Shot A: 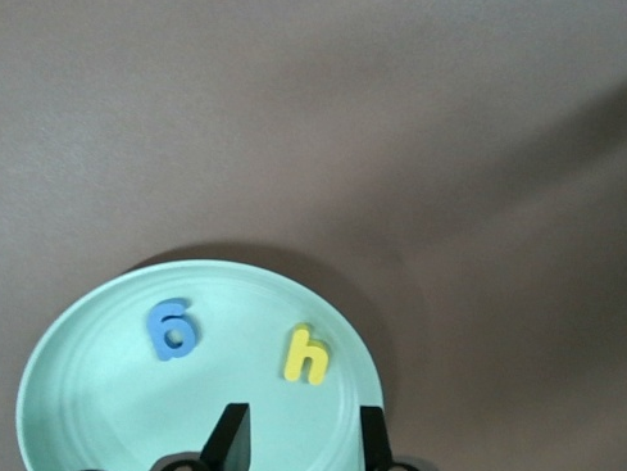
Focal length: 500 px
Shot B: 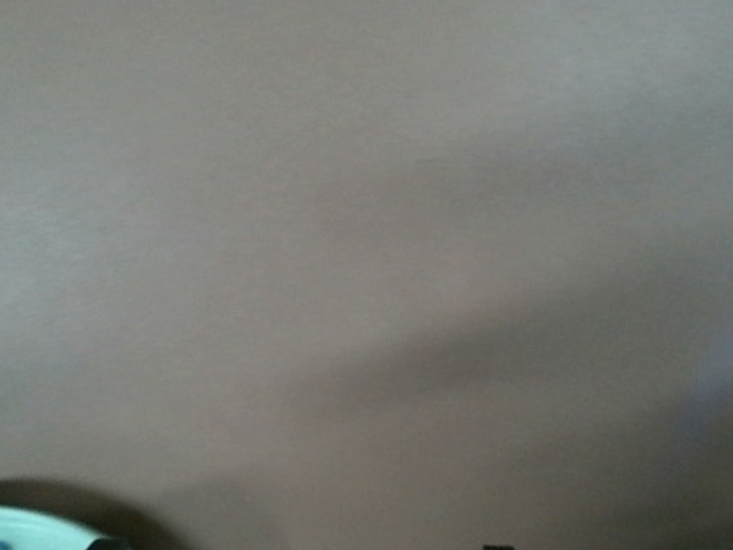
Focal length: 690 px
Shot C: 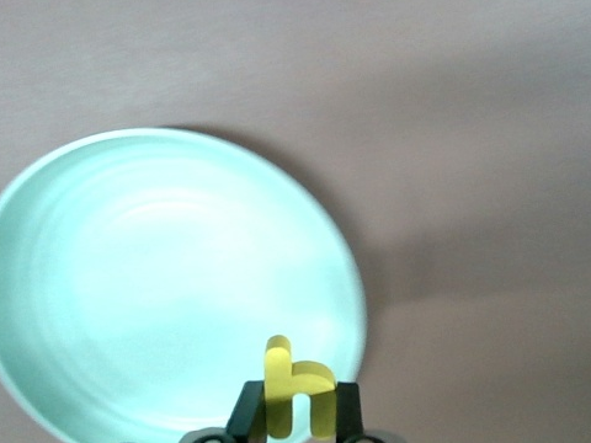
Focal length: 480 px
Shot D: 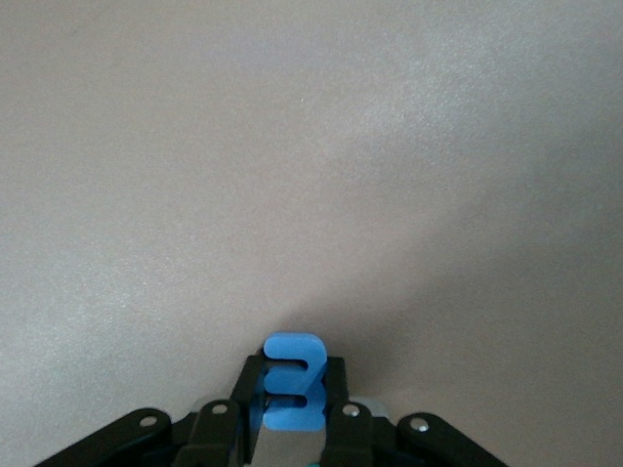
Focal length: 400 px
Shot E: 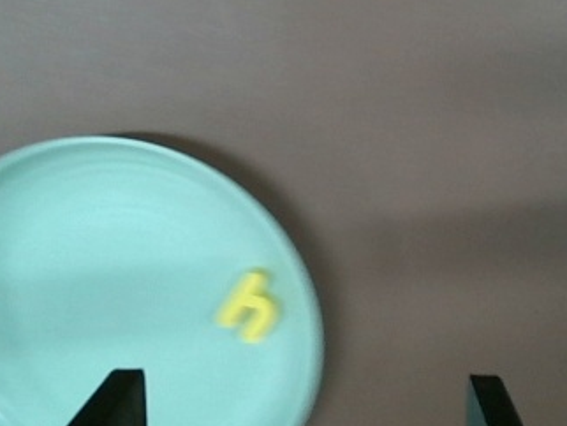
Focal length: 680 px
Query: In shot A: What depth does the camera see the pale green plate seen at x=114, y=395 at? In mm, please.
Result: 291 millimeters
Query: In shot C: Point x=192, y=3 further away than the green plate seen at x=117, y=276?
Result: no
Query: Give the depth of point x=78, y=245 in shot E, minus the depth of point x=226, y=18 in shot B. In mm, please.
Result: 74 millimeters
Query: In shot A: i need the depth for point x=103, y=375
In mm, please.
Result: 286 millimeters
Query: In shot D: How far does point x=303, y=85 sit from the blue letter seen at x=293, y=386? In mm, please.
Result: 117 millimeters
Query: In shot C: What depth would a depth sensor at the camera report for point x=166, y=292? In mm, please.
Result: 269 millimeters
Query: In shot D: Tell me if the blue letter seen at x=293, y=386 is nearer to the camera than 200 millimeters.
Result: yes
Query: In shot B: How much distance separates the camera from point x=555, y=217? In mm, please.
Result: 300 millimeters
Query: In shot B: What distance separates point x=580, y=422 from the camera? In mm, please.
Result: 310 millimeters
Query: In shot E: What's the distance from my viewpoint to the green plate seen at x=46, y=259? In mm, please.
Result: 360 millimeters
